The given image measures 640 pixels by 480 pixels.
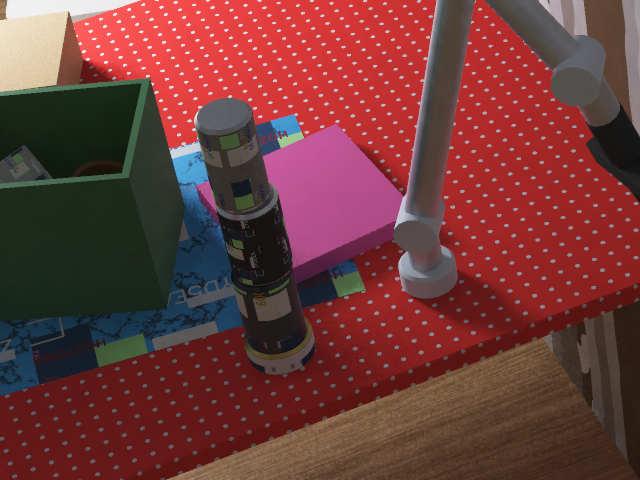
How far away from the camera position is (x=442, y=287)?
253.6 cm

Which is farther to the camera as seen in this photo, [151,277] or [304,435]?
[304,435]

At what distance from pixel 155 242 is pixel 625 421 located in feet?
3.015

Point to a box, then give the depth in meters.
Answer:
(327, 200), 2.681 meters

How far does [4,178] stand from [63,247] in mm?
140

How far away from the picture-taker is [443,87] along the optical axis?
7.651ft

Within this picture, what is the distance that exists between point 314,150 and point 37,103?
381 mm

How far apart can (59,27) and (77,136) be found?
0.354 m

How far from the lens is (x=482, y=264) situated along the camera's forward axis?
2.579 metres

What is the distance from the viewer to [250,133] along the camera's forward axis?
226.9cm

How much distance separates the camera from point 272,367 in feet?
8.126

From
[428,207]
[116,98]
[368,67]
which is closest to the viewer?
[428,207]

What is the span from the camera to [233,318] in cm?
257.8

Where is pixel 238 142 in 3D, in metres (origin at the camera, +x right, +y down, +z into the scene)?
(-0.090, -0.108, 2.261)

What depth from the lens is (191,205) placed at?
2.762 meters

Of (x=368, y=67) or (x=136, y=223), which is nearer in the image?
(x=136, y=223)

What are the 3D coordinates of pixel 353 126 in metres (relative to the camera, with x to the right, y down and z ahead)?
(0.047, -0.158, 2.836)

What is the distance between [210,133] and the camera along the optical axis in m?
2.253
